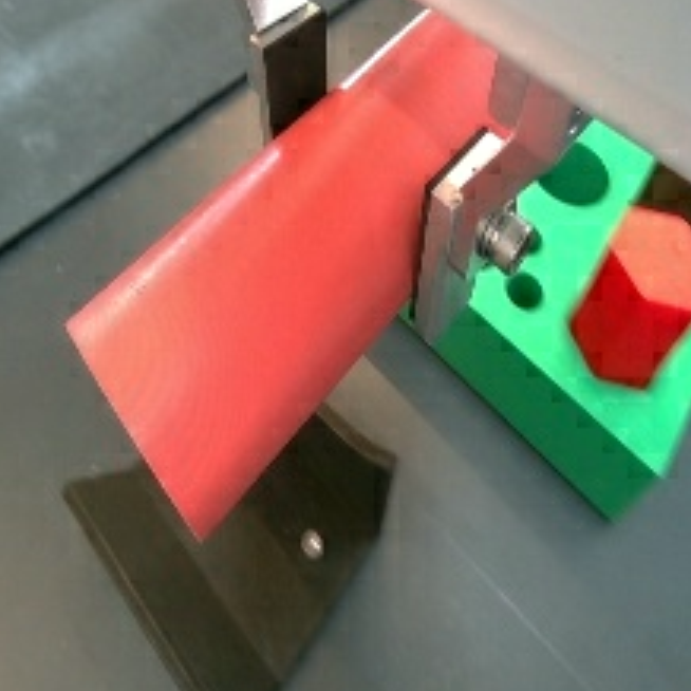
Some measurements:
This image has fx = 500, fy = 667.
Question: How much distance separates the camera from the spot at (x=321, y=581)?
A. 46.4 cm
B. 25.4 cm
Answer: B

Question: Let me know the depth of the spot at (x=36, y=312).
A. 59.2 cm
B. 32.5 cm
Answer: B

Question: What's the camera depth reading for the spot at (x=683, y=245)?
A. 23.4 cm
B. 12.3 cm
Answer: A

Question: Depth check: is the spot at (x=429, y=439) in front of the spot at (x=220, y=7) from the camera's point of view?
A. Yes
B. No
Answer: A

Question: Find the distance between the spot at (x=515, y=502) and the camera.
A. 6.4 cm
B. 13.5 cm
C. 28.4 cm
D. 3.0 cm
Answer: C

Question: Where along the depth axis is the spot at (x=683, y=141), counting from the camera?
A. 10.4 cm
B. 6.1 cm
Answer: B

